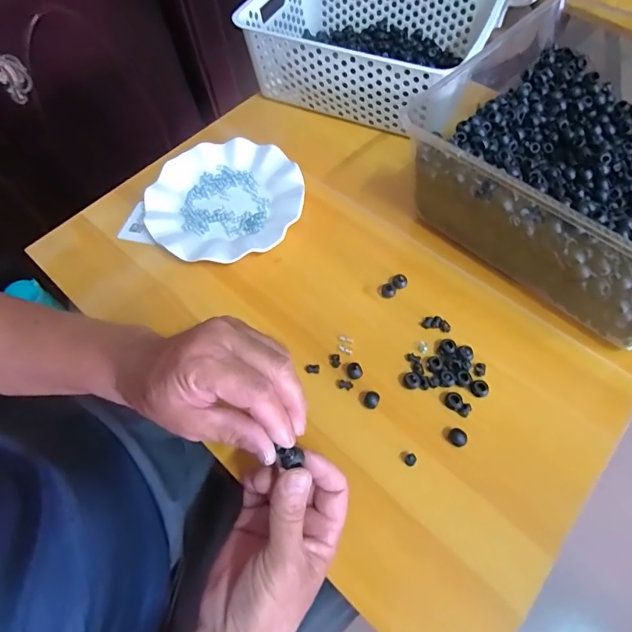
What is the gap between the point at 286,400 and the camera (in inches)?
11.55

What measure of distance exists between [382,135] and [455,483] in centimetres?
42.7

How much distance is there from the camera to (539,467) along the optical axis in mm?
371

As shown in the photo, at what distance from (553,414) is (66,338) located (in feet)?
1.313

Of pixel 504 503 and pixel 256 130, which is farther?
pixel 256 130

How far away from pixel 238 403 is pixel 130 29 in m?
0.701

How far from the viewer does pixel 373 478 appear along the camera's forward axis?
15.45 inches

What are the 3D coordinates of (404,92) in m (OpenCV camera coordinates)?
(0.104, -0.265, 0.498)

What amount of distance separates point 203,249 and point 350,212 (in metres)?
0.173

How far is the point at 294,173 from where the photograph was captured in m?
0.523

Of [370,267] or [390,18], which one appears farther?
[390,18]

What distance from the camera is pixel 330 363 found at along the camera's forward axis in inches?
16.96

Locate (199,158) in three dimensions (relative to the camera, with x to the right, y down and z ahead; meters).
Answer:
(-0.146, -0.200, 0.549)

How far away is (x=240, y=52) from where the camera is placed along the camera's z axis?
90.8 cm

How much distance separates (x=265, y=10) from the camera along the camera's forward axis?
58.0 centimetres

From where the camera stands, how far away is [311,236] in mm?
497

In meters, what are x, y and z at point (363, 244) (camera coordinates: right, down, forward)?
(0.054, -0.082, 0.492)

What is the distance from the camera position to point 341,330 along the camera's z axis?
0.446 meters

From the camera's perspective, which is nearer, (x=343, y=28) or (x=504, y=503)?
(x=504, y=503)

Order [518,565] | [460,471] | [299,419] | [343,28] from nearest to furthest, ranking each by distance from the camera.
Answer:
[299,419]
[518,565]
[460,471]
[343,28]

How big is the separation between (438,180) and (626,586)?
0.789m

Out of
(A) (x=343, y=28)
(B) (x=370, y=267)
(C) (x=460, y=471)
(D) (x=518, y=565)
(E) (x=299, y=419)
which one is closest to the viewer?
(E) (x=299, y=419)

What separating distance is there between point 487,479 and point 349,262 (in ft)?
0.798
